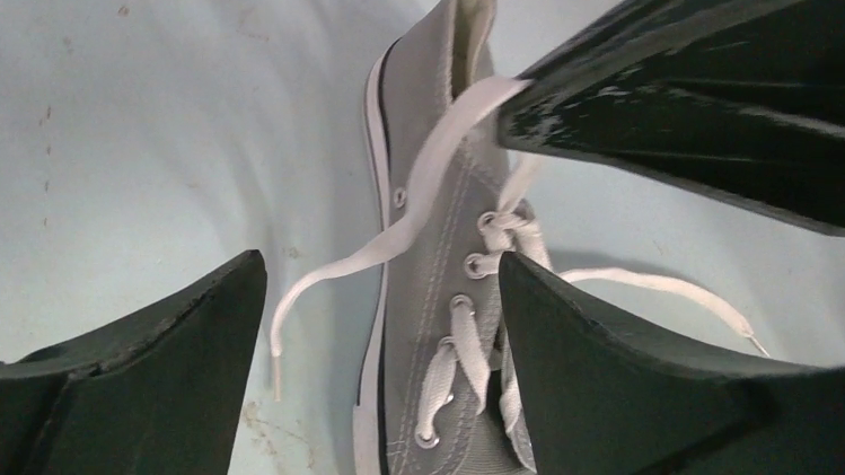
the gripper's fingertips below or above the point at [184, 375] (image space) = above
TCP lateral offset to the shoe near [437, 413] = 21 millimetres to the right
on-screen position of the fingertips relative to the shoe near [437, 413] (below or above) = above
